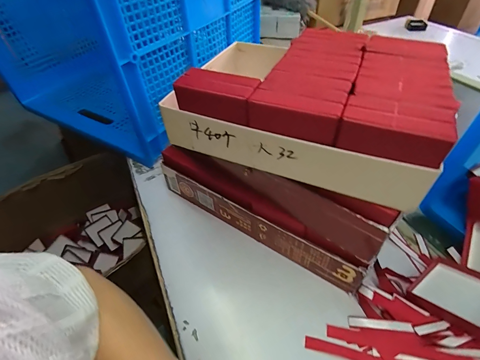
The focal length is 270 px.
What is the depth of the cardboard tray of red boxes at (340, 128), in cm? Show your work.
Opposite edges: (167, 94), (441, 171)
Real size ≈ 36.1 cm
Apparent size = √((441 - 167)² + (171 - 94)²) = 285 px
Distance from the camera = focal length · real size / apparent size = 270 · 36.1 / 285 = 34.2 cm
